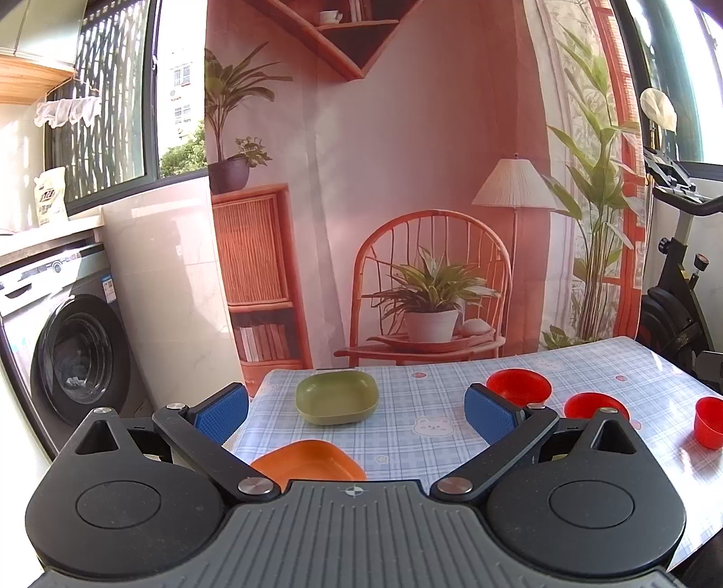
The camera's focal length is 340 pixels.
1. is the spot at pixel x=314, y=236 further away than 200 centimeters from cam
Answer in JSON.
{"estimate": false}
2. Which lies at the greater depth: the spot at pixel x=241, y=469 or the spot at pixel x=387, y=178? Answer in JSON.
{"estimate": "spot at pixel x=387, y=178"}
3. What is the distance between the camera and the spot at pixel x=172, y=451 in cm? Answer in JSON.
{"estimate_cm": 7.3}
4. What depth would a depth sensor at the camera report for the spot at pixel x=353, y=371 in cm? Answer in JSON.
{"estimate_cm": 68.0}
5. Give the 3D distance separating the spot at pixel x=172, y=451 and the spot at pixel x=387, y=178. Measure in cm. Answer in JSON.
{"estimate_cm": 80.5}
